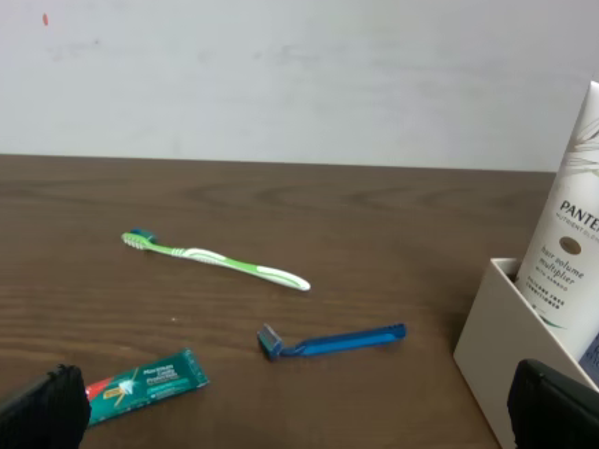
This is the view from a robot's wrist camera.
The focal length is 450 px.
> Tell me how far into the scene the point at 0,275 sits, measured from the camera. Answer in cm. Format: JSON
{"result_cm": 37.2}
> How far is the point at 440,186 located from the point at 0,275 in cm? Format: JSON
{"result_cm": 51.8}
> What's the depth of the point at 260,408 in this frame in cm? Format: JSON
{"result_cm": 28.6}
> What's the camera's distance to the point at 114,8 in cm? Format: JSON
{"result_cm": 50.4}
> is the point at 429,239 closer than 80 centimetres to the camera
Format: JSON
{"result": true}
